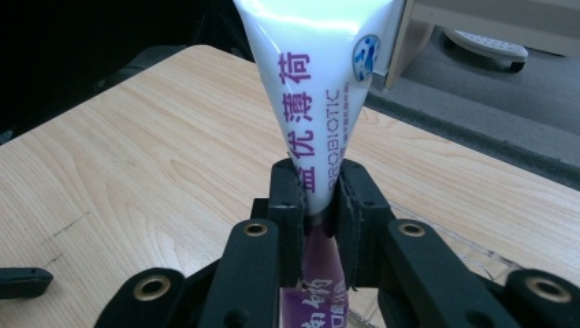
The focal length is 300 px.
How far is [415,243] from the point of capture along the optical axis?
2.55 inches

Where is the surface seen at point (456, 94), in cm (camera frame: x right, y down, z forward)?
(73.6, -30.4, 130.4)

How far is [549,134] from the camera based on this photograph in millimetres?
1135

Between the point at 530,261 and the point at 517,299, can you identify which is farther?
the point at 530,261

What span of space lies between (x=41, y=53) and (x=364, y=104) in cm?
126.9

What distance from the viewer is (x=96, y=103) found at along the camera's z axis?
1.141 ft

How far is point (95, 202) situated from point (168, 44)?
4.810ft

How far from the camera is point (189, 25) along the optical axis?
145.1cm

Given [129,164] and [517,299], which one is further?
[129,164]

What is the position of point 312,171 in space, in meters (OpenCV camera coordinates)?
(0.007, 0.002, 0.086)

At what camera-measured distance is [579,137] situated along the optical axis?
1.12m

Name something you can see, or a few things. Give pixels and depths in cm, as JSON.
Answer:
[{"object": "white toothpaste tube", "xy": [315, 88], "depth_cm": 7.2}]

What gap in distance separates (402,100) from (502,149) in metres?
0.42

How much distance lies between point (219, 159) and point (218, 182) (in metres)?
0.03

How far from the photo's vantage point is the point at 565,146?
1092mm

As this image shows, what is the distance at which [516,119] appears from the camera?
3.911ft

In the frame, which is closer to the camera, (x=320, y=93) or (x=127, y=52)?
(x=320, y=93)

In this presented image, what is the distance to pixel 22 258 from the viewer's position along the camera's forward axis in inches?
8.76
